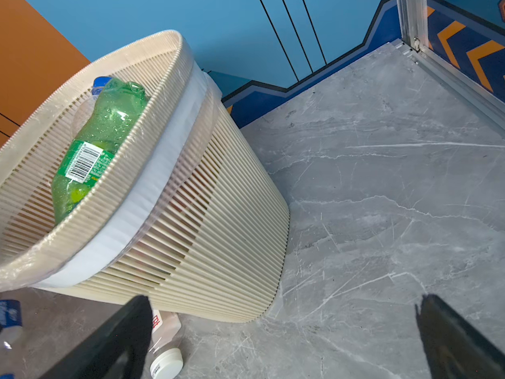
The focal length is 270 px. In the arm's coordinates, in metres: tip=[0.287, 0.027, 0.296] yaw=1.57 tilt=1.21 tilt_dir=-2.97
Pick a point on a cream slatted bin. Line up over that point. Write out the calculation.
Cream slatted bin: at (176, 232)
Going straight down, the gripper lands at: (394, 368)
Gap right in the image ~ -0.127 m
Gap up in the image ~ 0.079 m
Image right, in the arm's axes = (cos(yaw), sin(yaw)) = (cos(1.57), sin(1.57)) = (0.001, 1.000)
Image up, in the arm's axes = (-sin(yaw), cos(yaw)) = (-1.000, 0.001)
Move = gap right * image right + gap up * image up = -0.127 * (0.001, 1.000) + 0.079 * (-1.000, 0.001) = (-0.079, -0.127) m
New position = tip + move = (0.287, 0.027) + (-0.079, -0.127) = (0.208, -0.100) m
Distance to move = sqrt((-0.079)**2 + (-0.127)**2) = 0.150 m
Lined up before the move (within 0.02 m)? 0.150 >= 0.02, so no
